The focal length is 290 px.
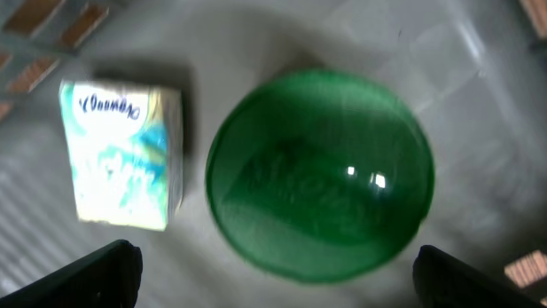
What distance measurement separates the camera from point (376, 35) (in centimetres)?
14.7

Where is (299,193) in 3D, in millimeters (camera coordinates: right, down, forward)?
(7, 11, 81)

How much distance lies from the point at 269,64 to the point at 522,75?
0.423 feet

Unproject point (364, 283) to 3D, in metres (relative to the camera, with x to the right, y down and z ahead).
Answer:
(0.061, 0.086, 0.189)

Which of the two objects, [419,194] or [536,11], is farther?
[536,11]

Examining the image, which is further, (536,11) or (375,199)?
(536,11)

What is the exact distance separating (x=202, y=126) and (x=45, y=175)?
108 millimetres

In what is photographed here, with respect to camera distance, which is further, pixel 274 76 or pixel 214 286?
pixel 214 286

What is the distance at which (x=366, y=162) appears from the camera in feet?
0.251

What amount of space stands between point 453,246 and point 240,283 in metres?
0.140

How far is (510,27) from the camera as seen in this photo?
13.6 cm

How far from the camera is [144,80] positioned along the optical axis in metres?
0.159

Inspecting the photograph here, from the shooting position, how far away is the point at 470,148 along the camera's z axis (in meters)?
0.161

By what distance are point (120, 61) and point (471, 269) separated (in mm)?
177

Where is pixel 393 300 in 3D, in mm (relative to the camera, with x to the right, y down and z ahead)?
(78, 95, 184)

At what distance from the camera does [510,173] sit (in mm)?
163

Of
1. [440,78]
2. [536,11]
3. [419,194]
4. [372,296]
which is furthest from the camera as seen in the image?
[372,296]

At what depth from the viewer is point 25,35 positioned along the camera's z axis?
116 millimetres

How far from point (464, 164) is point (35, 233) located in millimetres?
276

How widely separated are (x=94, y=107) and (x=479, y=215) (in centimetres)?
22.0

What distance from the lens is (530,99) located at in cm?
14.8

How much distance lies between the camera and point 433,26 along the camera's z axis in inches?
5.69

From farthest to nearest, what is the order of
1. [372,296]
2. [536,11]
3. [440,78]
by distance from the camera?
[372,296] > [440,78] > [536,11]
